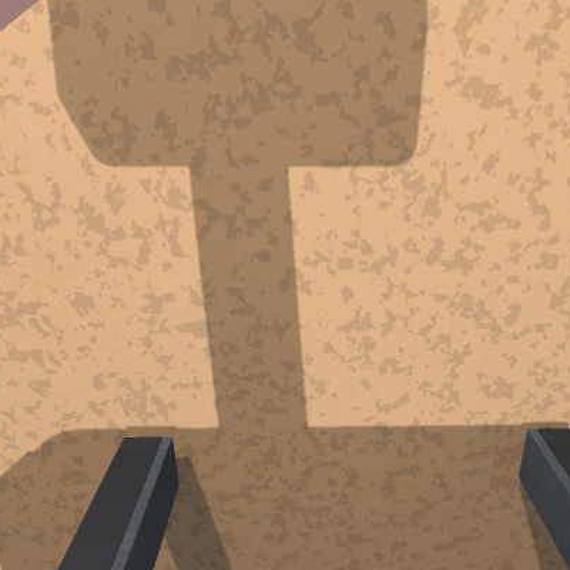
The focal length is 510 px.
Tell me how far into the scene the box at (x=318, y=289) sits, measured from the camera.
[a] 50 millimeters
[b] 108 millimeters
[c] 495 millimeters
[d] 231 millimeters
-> [b] 108 millimeters
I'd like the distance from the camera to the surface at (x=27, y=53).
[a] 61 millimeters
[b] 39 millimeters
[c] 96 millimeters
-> [c] 96 millimeters
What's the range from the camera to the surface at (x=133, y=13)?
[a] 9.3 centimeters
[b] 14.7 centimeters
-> [a] 9.3 centimeters
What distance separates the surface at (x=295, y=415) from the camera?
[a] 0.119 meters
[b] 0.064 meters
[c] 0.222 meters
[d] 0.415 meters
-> [a] 0.119 meters
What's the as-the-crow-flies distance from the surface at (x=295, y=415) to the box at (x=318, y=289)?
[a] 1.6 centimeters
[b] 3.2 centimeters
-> [b] 3.2 centimeters
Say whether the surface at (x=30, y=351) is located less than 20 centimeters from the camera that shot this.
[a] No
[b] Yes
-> [b] Yes
